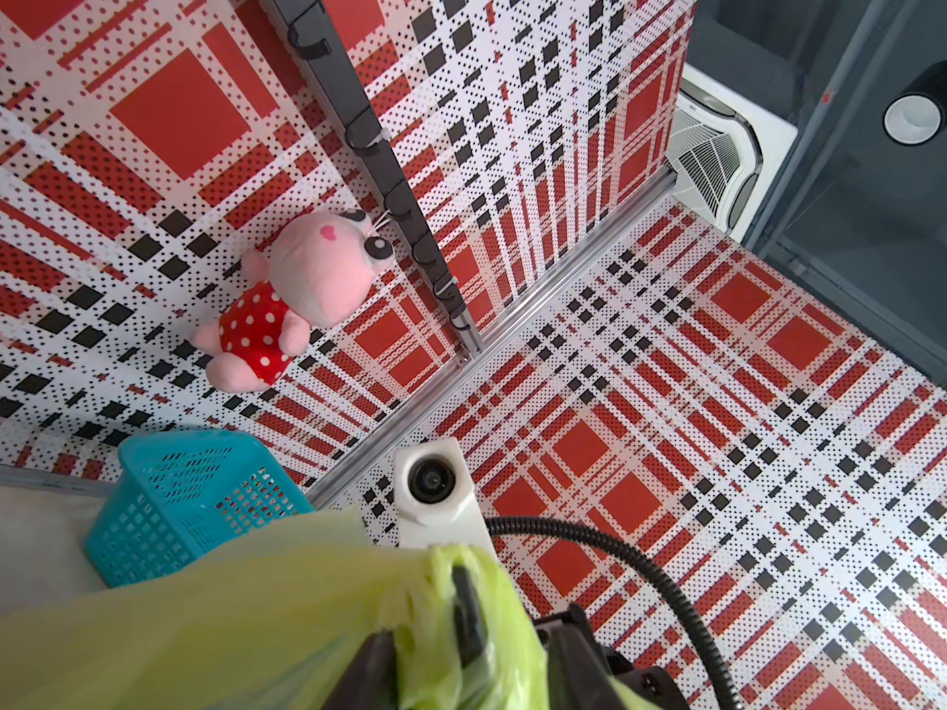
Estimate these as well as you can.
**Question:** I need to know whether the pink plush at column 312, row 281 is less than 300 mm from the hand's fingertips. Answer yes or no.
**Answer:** no

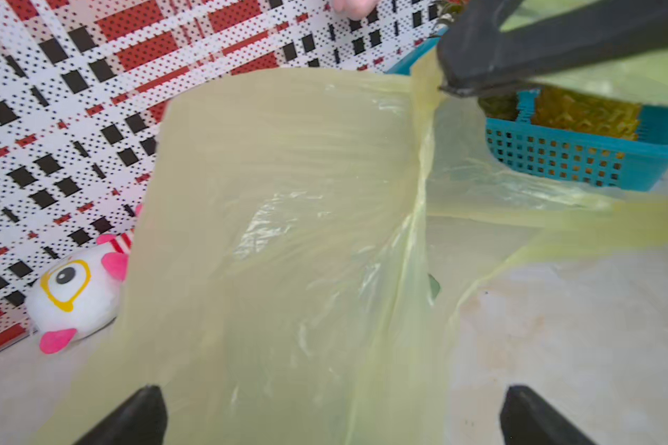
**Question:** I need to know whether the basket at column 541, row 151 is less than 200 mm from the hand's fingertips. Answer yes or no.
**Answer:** no

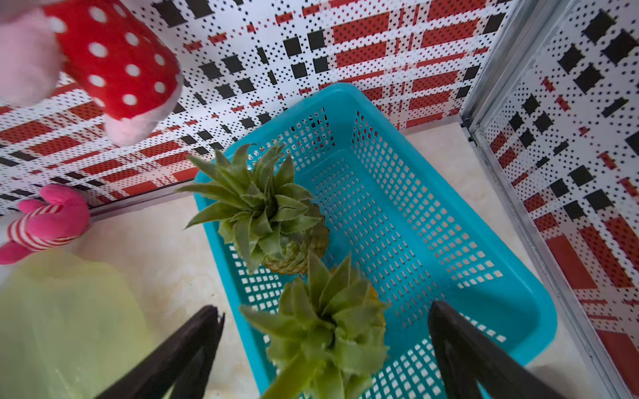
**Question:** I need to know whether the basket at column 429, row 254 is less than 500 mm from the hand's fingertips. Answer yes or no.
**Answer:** yes

